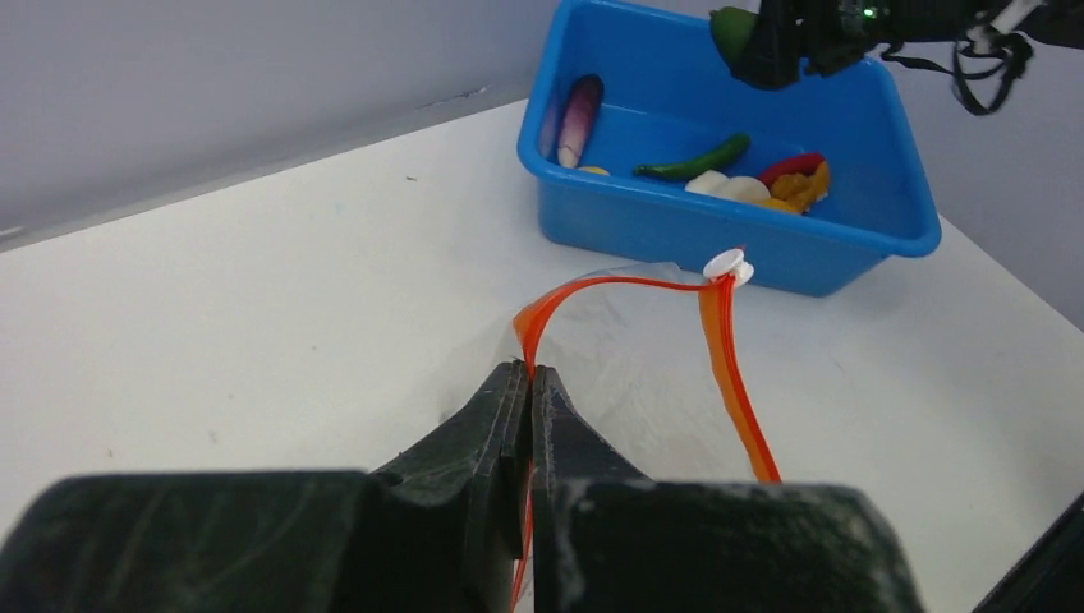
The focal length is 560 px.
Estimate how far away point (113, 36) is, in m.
0.466
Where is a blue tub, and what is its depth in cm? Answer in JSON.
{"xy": [715, 230], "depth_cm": 51.4}
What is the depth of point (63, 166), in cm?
51.4
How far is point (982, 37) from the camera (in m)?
0.353
